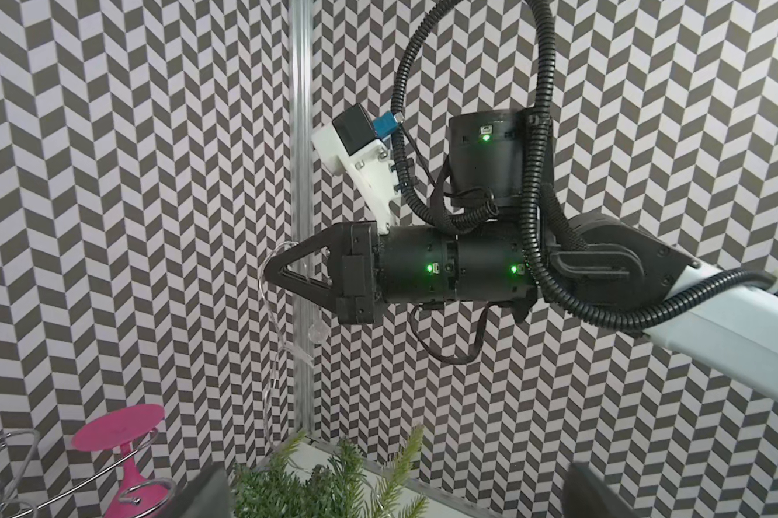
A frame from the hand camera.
Operator: Please give the horizontal and the vertical move that line up the jaws with the tree near (x=319, y=515).
Robot: Correction is 0.9 inches to the left and 7.4 inches down.
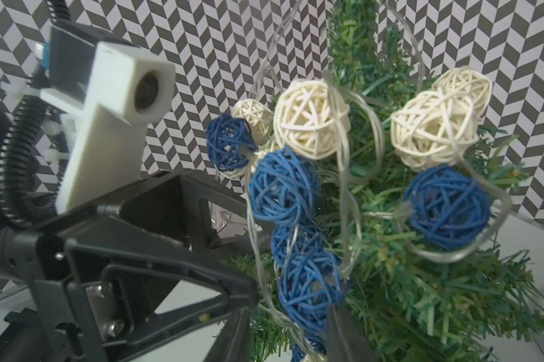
Operator: Please give the horizontal and the vertical move that line up the jaws with the blue ball near (x=307, y=291).
Robot: Correction is 0.5 inches to the right and 0.3 inches up.
